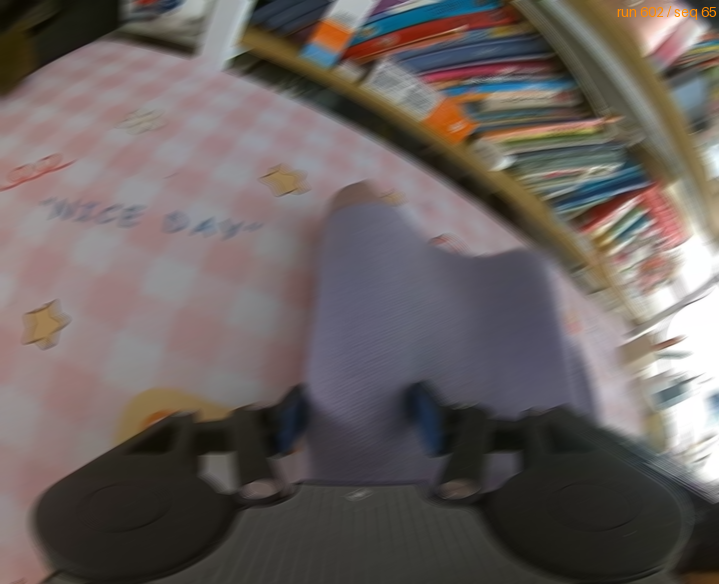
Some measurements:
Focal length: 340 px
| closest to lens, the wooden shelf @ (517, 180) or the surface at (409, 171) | the surface at (409, 171) |
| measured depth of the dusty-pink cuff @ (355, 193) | 19.2 centimeters |
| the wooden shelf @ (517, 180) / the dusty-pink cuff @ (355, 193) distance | 37.1 centimeters |
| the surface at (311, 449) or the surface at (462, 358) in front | the surface at (311, 449) |
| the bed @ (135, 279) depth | 15.2 centimeters |
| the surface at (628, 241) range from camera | 49.6 centimeters |
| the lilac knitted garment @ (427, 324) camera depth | 16.6 centimeters |
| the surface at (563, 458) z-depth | 6.3 centimeters |
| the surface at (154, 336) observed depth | 14.5 centimeters |
